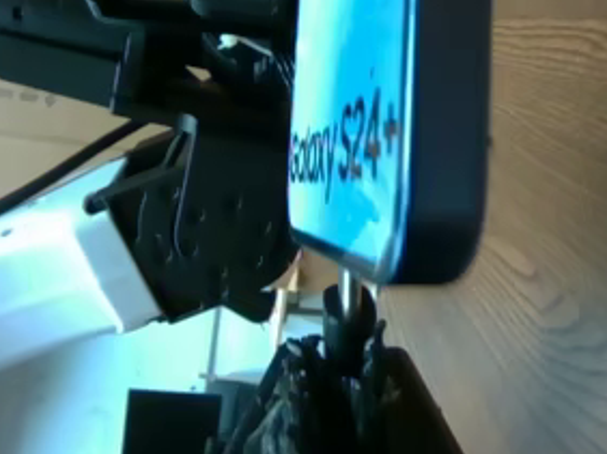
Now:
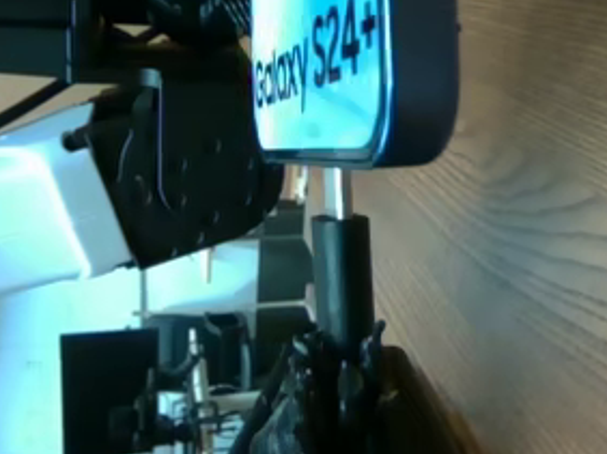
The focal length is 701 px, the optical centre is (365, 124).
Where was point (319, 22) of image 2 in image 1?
moved
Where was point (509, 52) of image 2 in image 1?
[575, 210]
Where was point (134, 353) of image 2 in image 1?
[195, 418]
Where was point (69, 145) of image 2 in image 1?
moved
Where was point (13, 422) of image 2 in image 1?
out of view
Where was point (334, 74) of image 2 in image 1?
moved
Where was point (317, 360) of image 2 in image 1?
on the gripper
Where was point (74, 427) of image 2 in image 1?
out of view
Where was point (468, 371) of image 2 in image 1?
out of view
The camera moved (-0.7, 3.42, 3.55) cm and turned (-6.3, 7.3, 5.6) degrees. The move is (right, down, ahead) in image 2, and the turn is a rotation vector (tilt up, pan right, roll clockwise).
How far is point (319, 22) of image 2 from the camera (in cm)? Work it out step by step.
Same point in image 1: it moved, so can't triangulate
Depth ≈ 8.2 cm
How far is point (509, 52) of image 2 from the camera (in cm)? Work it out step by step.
Same point in image 1: (575, 210)
Lens distortion: small
Without the rotation = (575, 210) rotated by (6.3, -7.3, -5.6) degrees = (483, 115)
Disparity in y = 115 − 52 = 63 px
Pixels from centre = 115 − 124 = -9 px
Depth = (focal length × move down − pixels from centre × move ahead) / disparity = (701 × 3.42 − (-9) × 3.55) / 63 = (2397.42 − (-31.95)) / 63 = 2429.37 / 63 = 38.6 cm
